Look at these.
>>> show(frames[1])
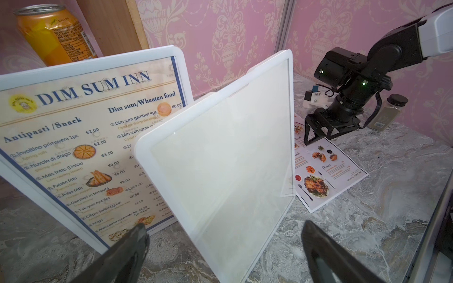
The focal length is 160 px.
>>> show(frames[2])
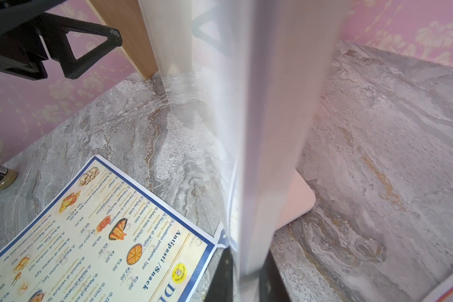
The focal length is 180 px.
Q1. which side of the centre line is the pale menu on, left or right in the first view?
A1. left

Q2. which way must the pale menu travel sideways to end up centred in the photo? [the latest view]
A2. right

